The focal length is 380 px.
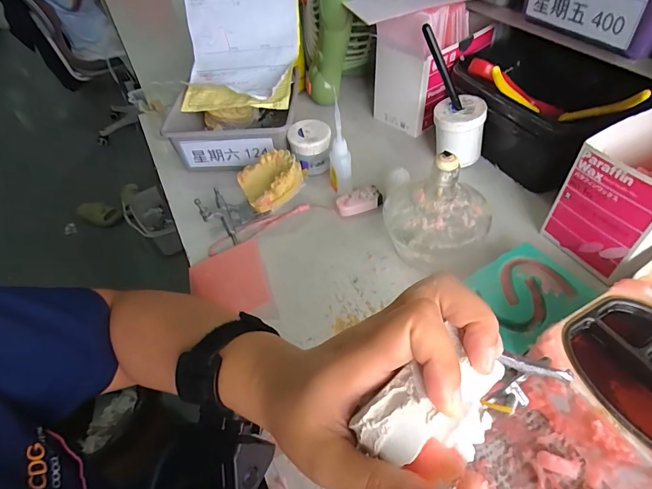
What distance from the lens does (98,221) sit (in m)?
1.598

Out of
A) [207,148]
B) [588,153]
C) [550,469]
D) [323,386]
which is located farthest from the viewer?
[207,148]

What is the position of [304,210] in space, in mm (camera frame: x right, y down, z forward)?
(-24, -38, 424)

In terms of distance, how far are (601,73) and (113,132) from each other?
2015 mm

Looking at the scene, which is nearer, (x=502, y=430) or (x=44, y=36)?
(x=502, y=430)

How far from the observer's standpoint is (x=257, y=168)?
0.418 meters

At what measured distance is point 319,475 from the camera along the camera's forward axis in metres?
0.159

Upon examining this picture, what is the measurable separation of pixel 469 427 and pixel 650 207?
0.258m

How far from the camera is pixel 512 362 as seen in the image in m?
0.199

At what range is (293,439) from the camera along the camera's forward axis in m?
0.175

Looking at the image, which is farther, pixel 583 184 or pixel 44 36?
pixel 44 36

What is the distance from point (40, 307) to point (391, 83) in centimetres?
45.5

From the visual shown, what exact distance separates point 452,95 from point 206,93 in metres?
0.305

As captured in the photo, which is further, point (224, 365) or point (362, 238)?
point (362, 238)

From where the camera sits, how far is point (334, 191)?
448 mm

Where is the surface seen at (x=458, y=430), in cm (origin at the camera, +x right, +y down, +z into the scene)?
(5.1, 7.2, 14.8)

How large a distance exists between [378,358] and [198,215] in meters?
0.325

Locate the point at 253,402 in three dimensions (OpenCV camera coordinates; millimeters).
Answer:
(-39, 85, 205)

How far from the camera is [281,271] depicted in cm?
37.3

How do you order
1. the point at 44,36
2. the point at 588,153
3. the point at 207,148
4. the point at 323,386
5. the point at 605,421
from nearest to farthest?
the point at 323,386, the point at 605,421, the point at 588,153, the point at 207,148, the point at 44,36

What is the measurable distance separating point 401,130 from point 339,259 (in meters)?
0.257

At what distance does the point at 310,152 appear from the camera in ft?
1.444

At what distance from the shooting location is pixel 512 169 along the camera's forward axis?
0.449 meters
